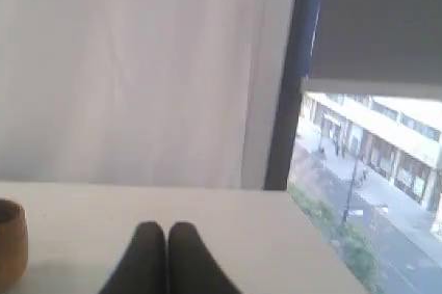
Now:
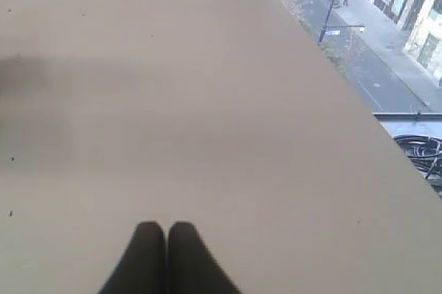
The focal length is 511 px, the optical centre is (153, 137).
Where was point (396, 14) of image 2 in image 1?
[419, 194]
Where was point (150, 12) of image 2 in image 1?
[172, 211]
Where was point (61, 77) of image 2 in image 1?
[88, 280]
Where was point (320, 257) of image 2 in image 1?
out of view
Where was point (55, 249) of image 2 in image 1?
out of view
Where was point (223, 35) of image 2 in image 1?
[240, 233]
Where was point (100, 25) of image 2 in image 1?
[126, 225]
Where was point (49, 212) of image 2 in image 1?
out of view
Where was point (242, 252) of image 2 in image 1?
out of view
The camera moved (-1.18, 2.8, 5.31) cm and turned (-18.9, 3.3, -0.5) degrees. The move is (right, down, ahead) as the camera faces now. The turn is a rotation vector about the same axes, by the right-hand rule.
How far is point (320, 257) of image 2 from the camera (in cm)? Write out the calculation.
In image 1: out of view, so can't triangulate
Depth by eye ≈ 36.3 cm
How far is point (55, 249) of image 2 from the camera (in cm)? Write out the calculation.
In image 1: out of view, so can't triangulate
Depth by eye ≈ 34.3 cm
